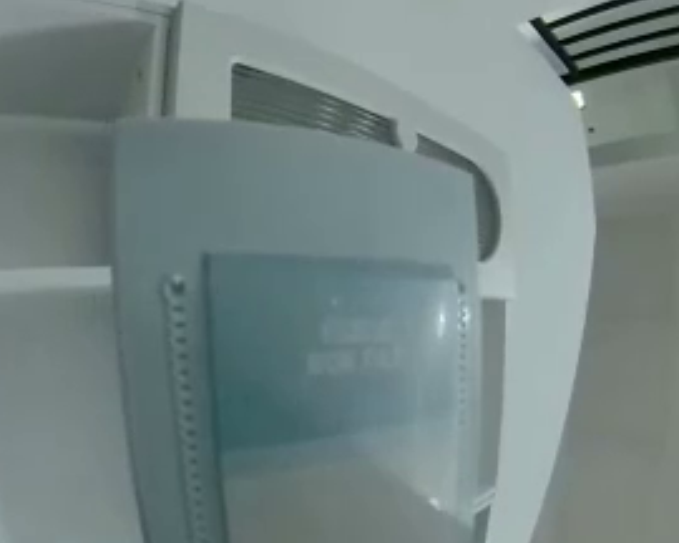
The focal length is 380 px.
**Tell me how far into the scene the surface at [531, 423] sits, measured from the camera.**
1.398 m

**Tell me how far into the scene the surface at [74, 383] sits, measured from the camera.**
0.445 m

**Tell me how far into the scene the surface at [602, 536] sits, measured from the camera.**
2.810 m

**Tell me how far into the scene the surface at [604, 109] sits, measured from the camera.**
3.401 m

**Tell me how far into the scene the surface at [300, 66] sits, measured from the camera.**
0.435 m

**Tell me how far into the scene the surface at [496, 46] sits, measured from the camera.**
1.456 m

